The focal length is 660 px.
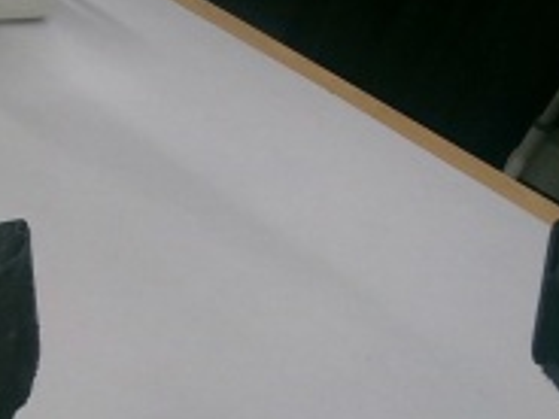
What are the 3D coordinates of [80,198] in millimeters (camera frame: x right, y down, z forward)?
(-88, -5, 286)

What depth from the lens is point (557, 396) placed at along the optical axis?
0.298m

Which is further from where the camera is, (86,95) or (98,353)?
(86,95)

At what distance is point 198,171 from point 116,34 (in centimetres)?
16.5

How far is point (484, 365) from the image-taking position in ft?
0.972

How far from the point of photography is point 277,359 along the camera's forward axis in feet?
0.824

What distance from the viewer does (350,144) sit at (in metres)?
0.439

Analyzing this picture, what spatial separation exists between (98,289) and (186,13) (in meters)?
0.350

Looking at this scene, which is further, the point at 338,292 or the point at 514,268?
the point at 514,268

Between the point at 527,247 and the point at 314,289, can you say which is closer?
the point at 314,289

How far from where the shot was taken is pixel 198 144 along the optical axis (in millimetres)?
365

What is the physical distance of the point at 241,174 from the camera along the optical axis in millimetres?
355

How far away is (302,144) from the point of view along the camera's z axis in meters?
0.413

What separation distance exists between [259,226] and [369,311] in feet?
0.217

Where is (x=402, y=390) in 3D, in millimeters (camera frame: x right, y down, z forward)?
(48, 71, 264)

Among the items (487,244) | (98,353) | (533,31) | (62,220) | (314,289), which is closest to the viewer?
(98,353)

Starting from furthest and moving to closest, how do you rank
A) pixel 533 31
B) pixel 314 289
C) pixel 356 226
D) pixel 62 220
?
pixel 533 31 > pixel 356 226 > pixel 314 289 > pixel 62 220

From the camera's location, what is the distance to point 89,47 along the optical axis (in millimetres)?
416

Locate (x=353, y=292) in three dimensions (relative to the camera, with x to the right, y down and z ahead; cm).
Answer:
(3.3, 3.8, 30.5)

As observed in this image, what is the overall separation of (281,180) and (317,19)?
1349 mm

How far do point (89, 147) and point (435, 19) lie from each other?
1676mm

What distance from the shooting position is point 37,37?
15.73 inches

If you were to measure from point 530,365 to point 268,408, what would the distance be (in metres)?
0.141
